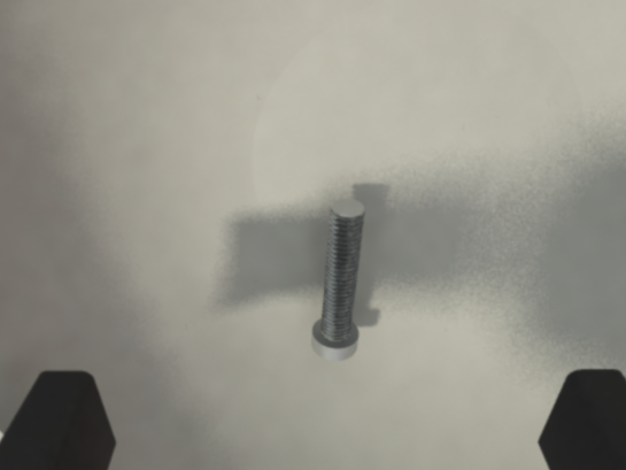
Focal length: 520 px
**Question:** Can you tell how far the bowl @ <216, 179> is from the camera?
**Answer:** roughly 12.2 cm

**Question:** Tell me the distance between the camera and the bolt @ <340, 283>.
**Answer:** roughly 12.4 cm

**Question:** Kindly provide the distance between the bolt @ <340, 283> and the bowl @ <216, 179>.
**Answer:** roughly 3.8 cm

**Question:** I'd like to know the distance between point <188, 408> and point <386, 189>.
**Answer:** roughly 7.5 cm

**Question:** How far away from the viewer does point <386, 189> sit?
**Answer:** roughly 12.4 cm

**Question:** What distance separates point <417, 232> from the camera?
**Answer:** roughly 13.0 cm

